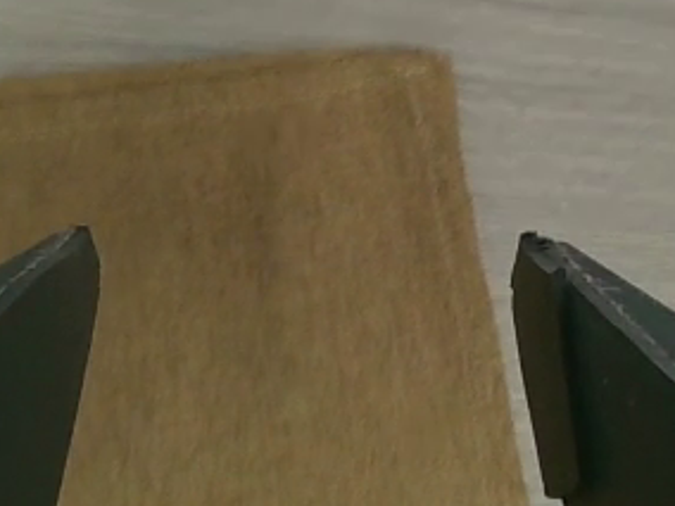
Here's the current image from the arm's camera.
Q1. Depth estimate for the surface at (x=478, y=176), please.
A: 3.6 inches
B: 6.1 inches
C: 17.7 inches
D: 10.4 inches
A1. D

Q2. How far apart are the surface at (x=478, y=176) and the surface at (x=535, y=70) in real space, point to point?
A: 3.2 inches
B: 1.5 inches
A2. B

Q3. From the camera's point of view, how much farther is the surface at (x=535, y=70) than the surface at (x=547, y=300)?
A: 11.4 inches
B: 25.0 inches
C: 5.2 inches
A3. C

Q4. Which would the camera see as farther away: the surface at (x=483, y=117) or the surface at (x=29, y=207)?
A: the surface at (x=29, y=207)
B: the surface at (x=483, y=117)
A4. B

Q5. Are the camera and the surface at (x=236, y=146) separated by more than 5 inches?
A: Yes
B: No
A5. A

